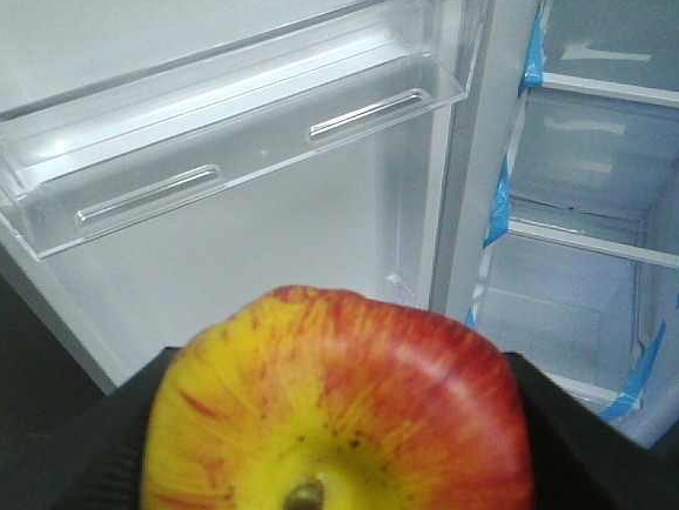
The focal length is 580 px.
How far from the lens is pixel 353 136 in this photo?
0.35m

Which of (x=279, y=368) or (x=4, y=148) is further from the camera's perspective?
(x=4, y=148)

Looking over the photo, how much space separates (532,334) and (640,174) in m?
0.43

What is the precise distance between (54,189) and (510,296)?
121.3 centimetres

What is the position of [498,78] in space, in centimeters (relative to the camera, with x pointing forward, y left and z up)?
(57.4, -15.7, 17.5)

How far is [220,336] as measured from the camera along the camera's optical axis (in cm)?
9.5

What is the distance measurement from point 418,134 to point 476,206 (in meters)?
0.29

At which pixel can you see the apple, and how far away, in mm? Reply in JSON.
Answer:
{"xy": [336, 420], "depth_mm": 94}

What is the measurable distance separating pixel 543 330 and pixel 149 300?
111.6cm

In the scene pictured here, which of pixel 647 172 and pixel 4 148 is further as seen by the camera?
pixel 647 172

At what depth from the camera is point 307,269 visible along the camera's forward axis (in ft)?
1.86

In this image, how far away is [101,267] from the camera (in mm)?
411

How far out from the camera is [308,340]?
0.304 feet

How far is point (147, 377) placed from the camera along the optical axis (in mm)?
100

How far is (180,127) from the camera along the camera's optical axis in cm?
34.6

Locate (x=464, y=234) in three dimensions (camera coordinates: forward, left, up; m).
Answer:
(0.719, -0.155, 0.025)

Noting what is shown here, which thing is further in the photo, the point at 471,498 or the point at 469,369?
the point at 469,369

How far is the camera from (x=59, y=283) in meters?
0.38
